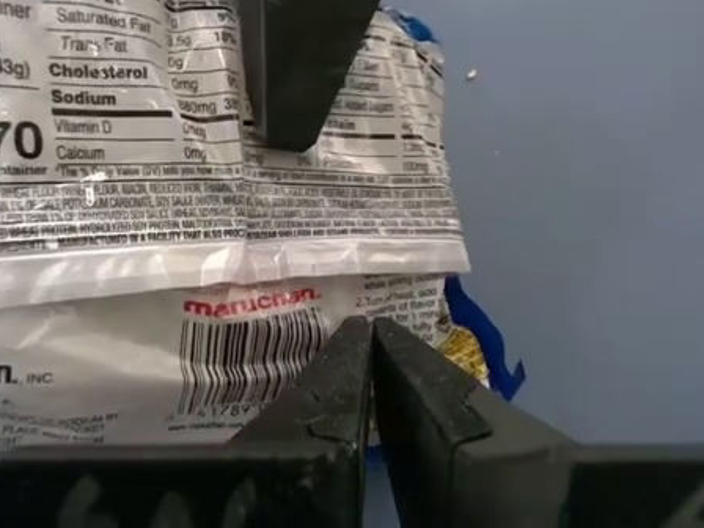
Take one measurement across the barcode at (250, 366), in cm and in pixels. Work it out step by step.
Physical span ≈ 1.6 cm
Edge pixels: (246, 321), (254, 402)
Span in the image = √((254 − 246)² + (402 − 321)²) = 81 px
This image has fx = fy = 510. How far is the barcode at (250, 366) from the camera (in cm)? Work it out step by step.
Distance from the camera = focal length × physical span / span in the image = 510 × 1.6 / 81 = 10.1 cm
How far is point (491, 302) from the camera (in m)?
0.137
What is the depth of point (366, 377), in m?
0.077
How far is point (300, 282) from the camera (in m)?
0.099
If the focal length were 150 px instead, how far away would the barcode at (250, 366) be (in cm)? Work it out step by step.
Distance from the camera = focal length × physical span / span in the image = 150 × 1.6 / 81 = 3.0 cm
